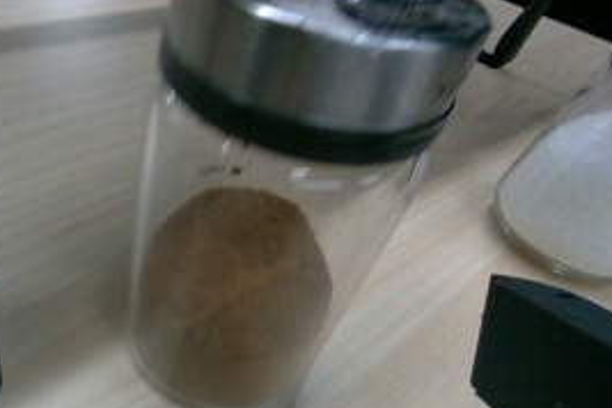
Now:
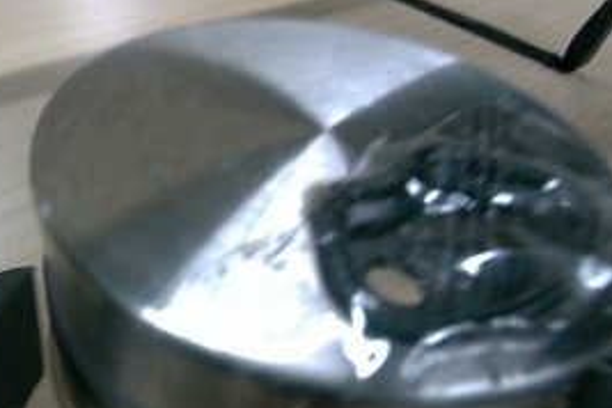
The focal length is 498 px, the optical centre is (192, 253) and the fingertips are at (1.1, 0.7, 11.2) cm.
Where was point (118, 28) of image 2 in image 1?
[82, 3]
